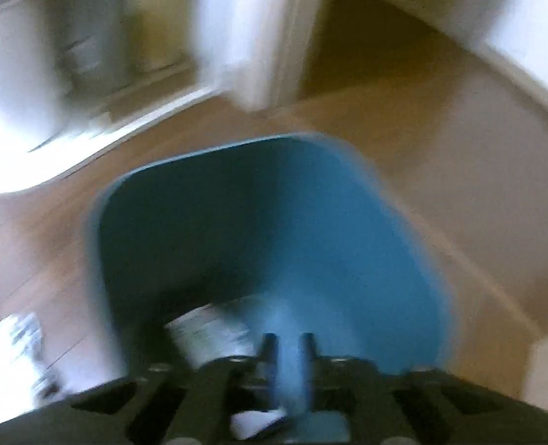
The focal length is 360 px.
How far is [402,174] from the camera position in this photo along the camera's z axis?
32.04 inches

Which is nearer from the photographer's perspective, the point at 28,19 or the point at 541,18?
the point at 28,19

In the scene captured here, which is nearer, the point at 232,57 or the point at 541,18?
the point at 232,57

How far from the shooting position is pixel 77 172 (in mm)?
676

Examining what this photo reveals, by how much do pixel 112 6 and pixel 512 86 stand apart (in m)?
1.579

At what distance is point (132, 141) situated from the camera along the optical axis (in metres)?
0.742

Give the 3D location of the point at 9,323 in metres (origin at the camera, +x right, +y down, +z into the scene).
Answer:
(-0.457, 0.155, 0.482)

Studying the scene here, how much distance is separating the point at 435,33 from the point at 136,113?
1.413 metres

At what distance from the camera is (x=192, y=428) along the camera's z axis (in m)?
0.059

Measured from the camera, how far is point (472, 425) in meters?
0.054

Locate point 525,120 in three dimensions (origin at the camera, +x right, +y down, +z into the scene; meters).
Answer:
(0.981, -0.436, 1.150)

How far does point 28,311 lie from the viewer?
50.5cm

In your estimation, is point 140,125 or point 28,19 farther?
point 140,125

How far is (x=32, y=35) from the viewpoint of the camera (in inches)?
19.45

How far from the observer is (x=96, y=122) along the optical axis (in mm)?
752

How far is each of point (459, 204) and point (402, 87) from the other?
46.2 centimetres

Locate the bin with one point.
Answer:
(279, 226)

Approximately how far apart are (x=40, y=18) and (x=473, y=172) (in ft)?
3.485
